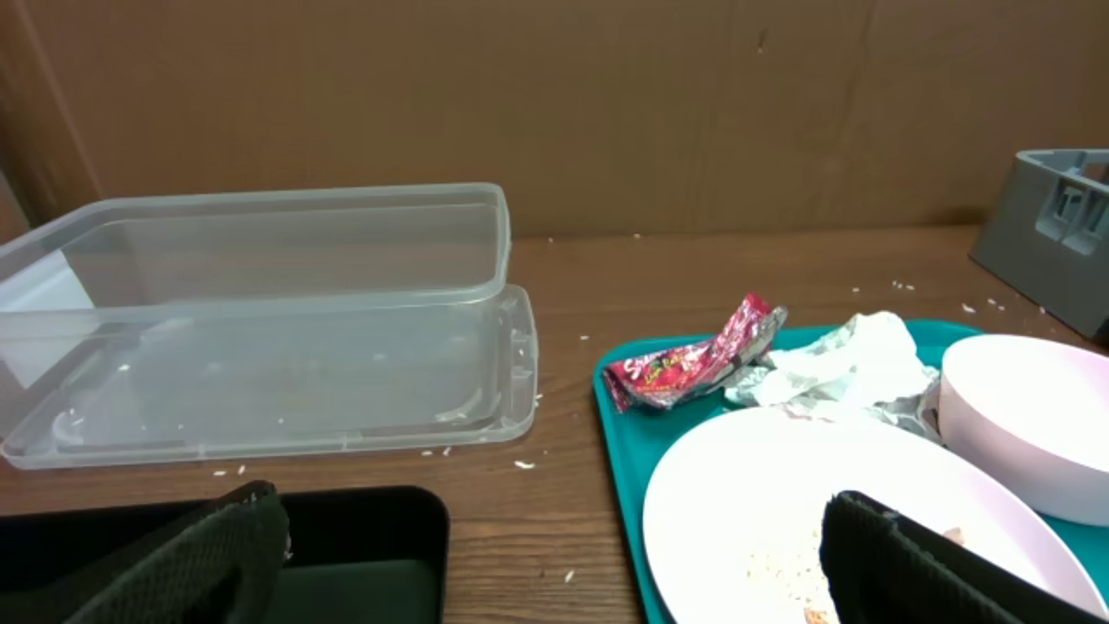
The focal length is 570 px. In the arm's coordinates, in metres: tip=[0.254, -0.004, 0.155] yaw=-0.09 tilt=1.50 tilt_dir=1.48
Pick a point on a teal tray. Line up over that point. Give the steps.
Teal tray: pixel (642, 430)
Going straight down, the gripper lands: below the picture
Offset right in the picture ≈ 0.052 m
Offset up in the picture ≈ 0.201 m
Picture right, in the arm's axes = (cos(yaw), sin(yaw)) = (cos(-0.09), sin(-0.09)) = (0.996, -0.090)
Picture up, in the arm's axes = (-sin(yaw), cos(yaw)) = (0.090, 0.996)
Move = offset right * picture right + offset up * picture up = 0.052 * (0.996, -0.090) + 0.201 * (0.090, 0.996) = (0.070, 0.196) m
Goal = tip + move = (0.254, -0.004) + (0.070, 0.196) = (0.324, 0.192) m
Distance to move = sqrt(0.070^2 + 0.196^2) = 0.208 m
Lined up to begin with (within 0.02 m)? 0.208 >= 0.02, so no
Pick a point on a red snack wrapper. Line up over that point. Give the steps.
Red snack wrapper: pixel (664, 378)
Going straight down, the gripper lands: below the picture
Offset right in the picture ≈ 0.069 m
Offset up in the picture ≈ 0.229 m
Picture right, in the arm's axes = (cos(yaw), sin(yaw)) = (cos(-0.09), sin(-0.09)) = (0.996, -0.090)
Picture up, in the arm's axes = (-sin(yaw), cos(yaw)) = (0.090, 0.996)
Move = offset right * picture right + offset up * picture up = 0.069 * (0.996, -0.090) + 0.229 * (0.090, 0.996) = (0.089, 0.222) m
Goal = tip + move = (0.254, -0.004) + (0.089, 0.222) = (0.343, 0.218) m
Distance to move = sqrt(0.089^2 + 0.222^2) = 0.239 m
Lined up to begin with (within 0.02 m)? 0.239 >= 0.02, so no
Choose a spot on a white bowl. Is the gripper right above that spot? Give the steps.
White bowl: pixel (1026, 383)
Going straight down, the gripper lands: below the picture
Offset right in the picture ≈ 0.290 m
Offset up in the picture ≈ 0.213 m
Picture right, in the arm's axes = (cos(yaw), sin(yaw)) = (cos(-0.09), sin(-0.09)) = (0.996, -0.090)
Picture up, in the arm's axes = (-sin(yaw), cos(yaw)) = (0.090, 0.996)
Move = offset right * picture right + offset up * picture up = 0.290 * (0.996, -0.090) + 0.213 * (0.090, 0.996) = (0.308, 0.186) m
Goal = tip + move = (0.254, -0.004) + (0.308, 0.186) = (0.562, 0.182) m
Distance to move = sqrt(0.308^2 + 0.186^2) = 0.360 m
Lined up (within 0.02 m)? 0.360 >= 0.02, so no
